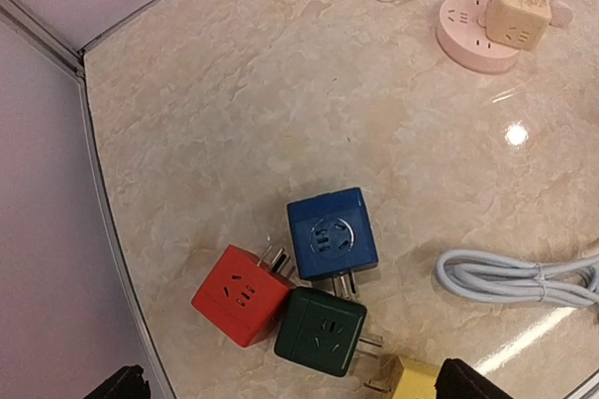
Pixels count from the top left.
If a card slides sideways across the lens and the plug at x=244, y=291 is still visible after the pink socket at x=464, y=42 is hidden, which side did the card come from, right or left?
A. right
B. left
A
If a cursor moved straight across the picture from right to left, would it pass the plug at x=244, y=291 before the pink socket at x=464, y=42?
A. yes
B. no
B
